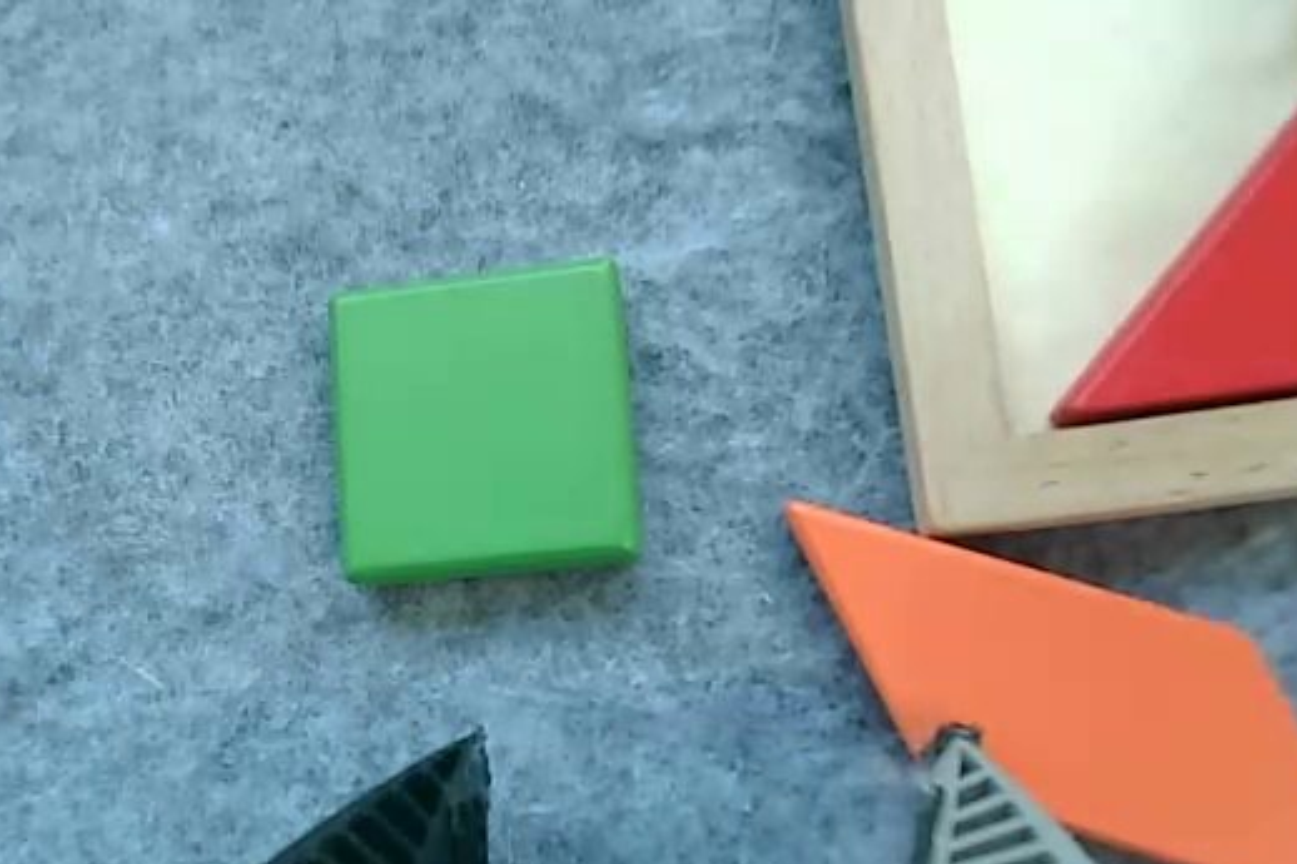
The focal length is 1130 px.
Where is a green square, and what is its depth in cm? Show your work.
Pixel: (481, 419)
Endpoints: (467, 276), (495, 575)
Apparent size = √((495 − 467)² + (575 − 276)²) = 300 px
True size ≈ 3.5 cm
Distance = focal length × true size ÷ apparent size = 1130 × 3.5 ÷ 300 = 13.2 cm
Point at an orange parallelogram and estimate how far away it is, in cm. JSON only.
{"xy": [1092, 699], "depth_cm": 11.7}
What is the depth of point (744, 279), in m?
0.136
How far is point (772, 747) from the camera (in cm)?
13.0
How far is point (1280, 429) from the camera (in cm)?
11.8
